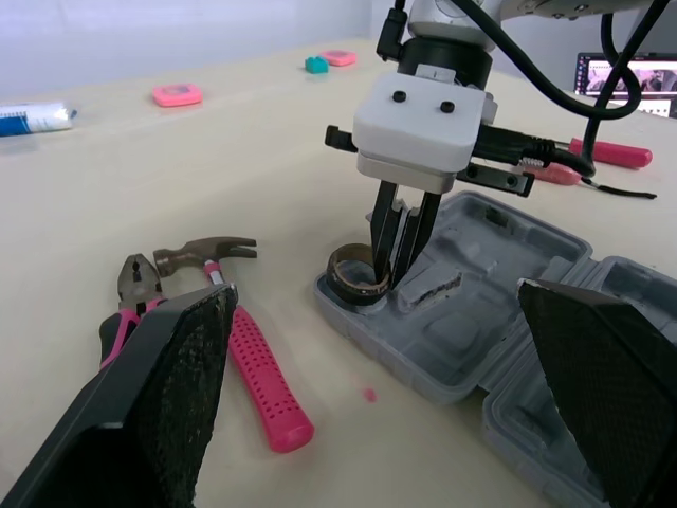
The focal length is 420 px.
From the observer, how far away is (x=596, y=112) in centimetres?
20.1

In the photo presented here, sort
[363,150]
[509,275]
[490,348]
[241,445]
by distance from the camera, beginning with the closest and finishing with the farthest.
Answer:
[363,150] → [241,445] → [490,348] → [509,275]

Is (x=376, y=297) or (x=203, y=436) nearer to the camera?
(x=203, y=436)

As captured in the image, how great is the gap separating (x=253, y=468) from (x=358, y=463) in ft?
0.164

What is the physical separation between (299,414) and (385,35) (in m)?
0.198

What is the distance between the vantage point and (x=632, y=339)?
0.218 ft

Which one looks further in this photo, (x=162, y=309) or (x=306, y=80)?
(x=306, y=80)

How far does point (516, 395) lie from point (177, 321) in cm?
19.7

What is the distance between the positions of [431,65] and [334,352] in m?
0.167

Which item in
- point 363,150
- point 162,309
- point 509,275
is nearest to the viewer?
point 162,309

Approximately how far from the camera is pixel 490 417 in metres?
0.197

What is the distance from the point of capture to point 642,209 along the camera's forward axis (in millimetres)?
409

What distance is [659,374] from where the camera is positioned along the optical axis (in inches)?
2.37

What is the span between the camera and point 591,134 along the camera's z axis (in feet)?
0.713

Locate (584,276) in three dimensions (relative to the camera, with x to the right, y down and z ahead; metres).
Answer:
(0.170, 0.015, 0.292)

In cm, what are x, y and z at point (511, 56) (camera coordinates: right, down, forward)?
(7.3, -8.6, 17.9)

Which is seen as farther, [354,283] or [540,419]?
[354,283]

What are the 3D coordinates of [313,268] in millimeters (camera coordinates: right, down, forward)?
(-21, 10, 314)

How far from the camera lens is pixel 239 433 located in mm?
209

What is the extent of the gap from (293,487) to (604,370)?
16.3 cm

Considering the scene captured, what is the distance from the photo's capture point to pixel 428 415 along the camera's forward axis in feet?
0.726

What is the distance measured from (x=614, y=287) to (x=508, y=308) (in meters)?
0.093

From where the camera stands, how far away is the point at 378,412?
22.2 cm
